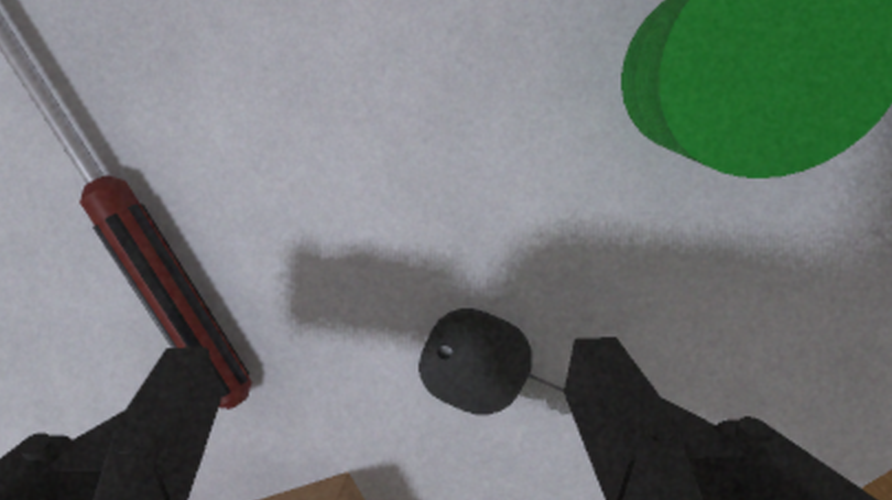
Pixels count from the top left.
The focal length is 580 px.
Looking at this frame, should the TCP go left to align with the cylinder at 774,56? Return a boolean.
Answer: false
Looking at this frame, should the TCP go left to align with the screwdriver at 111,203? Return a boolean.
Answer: true
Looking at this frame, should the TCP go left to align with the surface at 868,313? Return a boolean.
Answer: false
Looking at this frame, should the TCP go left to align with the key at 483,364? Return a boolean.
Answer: false
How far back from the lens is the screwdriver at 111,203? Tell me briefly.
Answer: Estimated at 147 mm.
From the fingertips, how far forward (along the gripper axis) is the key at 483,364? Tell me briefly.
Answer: 23 mm in the pointing direction.
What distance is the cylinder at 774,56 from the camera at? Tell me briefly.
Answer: Depth: 85 mm.
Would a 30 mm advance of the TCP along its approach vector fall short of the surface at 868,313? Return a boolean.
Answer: false
